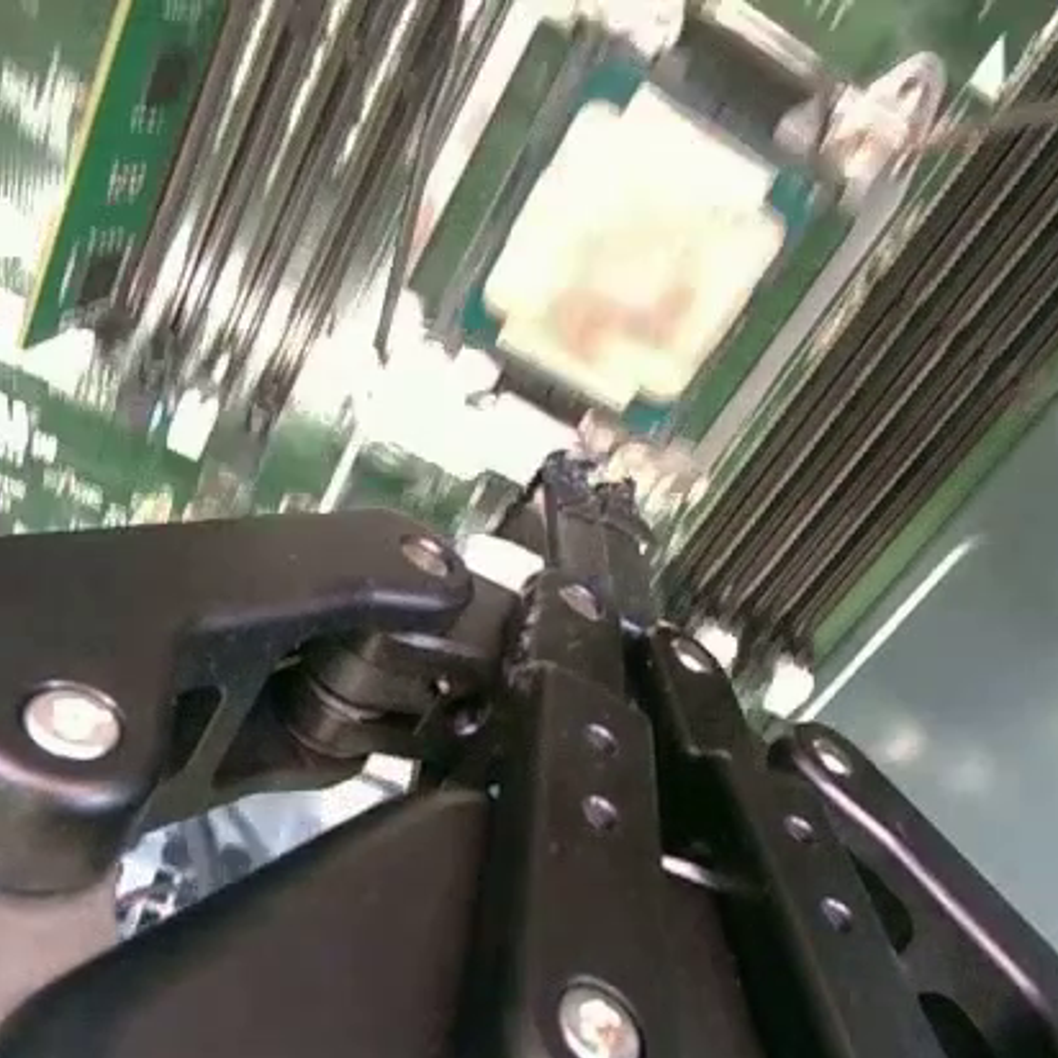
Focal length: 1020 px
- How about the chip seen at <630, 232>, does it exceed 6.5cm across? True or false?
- False
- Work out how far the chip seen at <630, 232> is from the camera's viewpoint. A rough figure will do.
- ~18cm
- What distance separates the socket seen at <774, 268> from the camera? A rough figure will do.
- ~18cm
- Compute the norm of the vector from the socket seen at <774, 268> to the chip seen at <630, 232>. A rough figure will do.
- ~3cm
